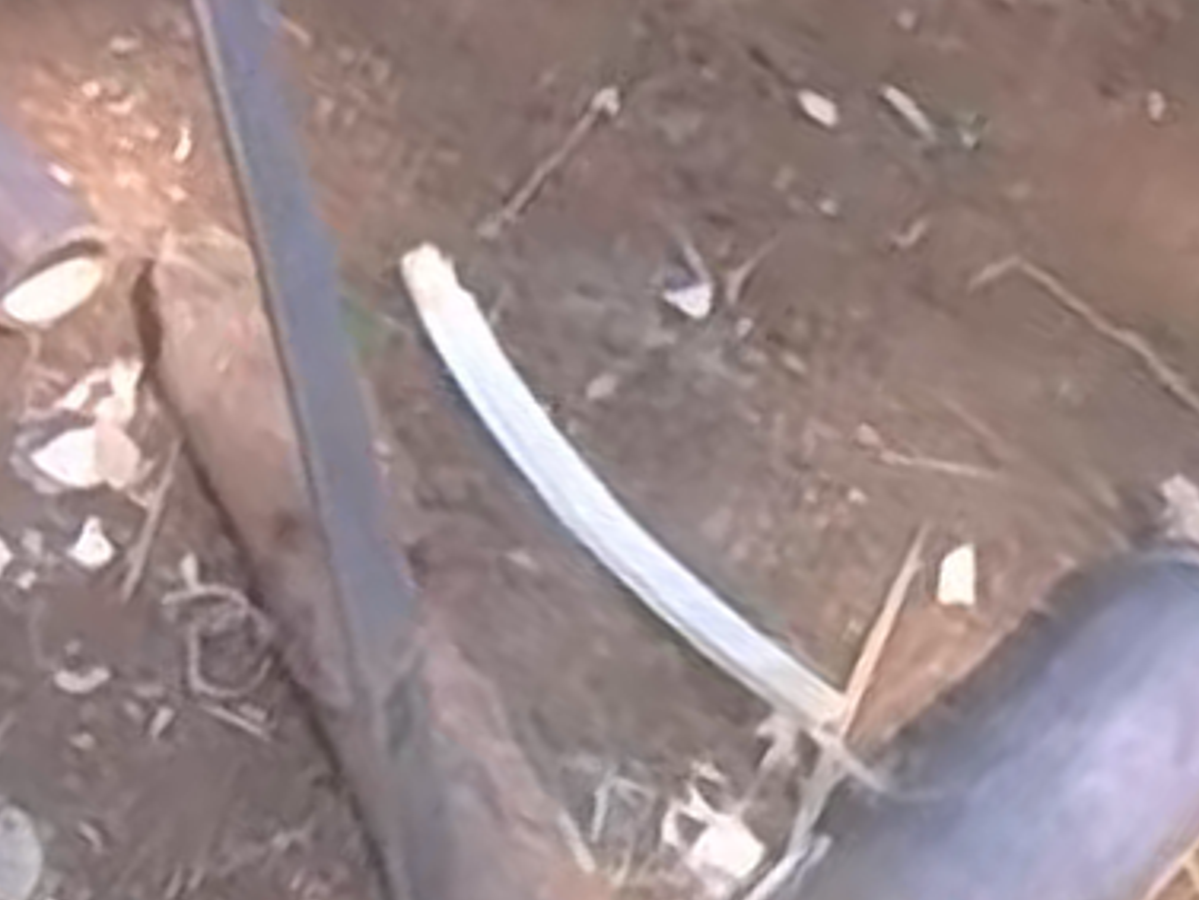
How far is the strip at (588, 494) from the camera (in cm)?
88.1
